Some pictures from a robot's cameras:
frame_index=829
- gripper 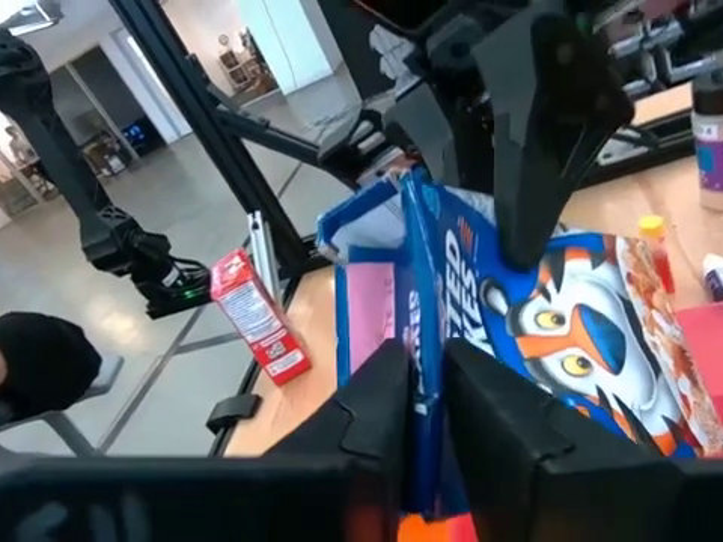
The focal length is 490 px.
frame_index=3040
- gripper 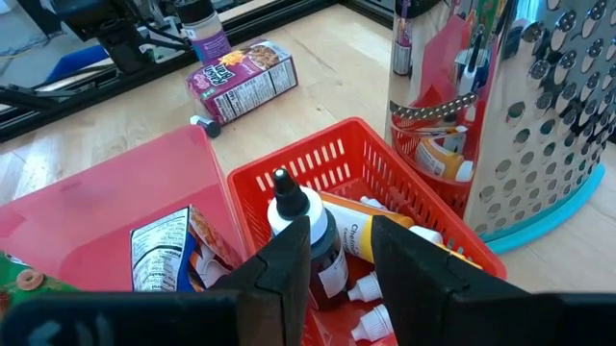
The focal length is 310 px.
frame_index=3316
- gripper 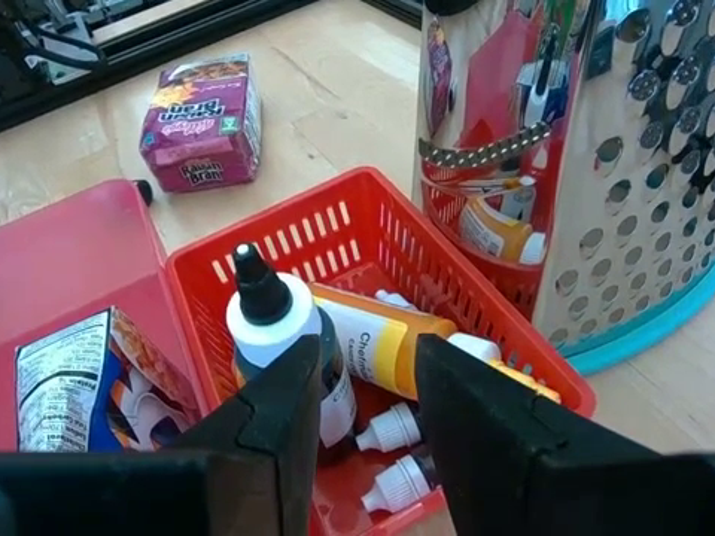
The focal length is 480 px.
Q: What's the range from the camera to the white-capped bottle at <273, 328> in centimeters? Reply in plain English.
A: Along the camera's viewing axis, the white-capped bottle at <273, 328> is 13.3 centimeters out.
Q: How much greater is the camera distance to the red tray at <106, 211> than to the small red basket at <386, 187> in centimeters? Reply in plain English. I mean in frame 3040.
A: Along the optical axis, the red tray at <106, 211> lies beyond the small red basket at <386, 187> by 5.4 centimeters.
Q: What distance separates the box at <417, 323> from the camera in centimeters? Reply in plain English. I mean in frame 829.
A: From the lens, the box at <417, 323> is about 9.5 centimeters away.
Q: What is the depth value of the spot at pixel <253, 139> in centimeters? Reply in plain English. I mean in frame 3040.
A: The distance between the lens and the spot at pixel <253, 139> is 33.9 centimeters.
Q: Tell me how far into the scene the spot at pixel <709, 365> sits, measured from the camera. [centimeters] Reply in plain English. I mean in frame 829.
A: The distance between the lens and the spot at pixel <709, 365> is 27.4 centimeters.
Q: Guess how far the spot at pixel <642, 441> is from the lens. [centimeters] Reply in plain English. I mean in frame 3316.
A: Looking through the camera, the spot at pixel <642, 441> is about 19.8 centimeters away.
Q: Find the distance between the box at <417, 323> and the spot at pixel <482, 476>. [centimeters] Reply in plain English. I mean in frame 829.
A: The actual distance between the box at <417, 323> and the spot at pixel <482, 476> is close to 3.0 centimeters.
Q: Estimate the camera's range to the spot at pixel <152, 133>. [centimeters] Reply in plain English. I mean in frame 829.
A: The scene depth at the spot at pixel <152, 133> is 496.0 centimeters.
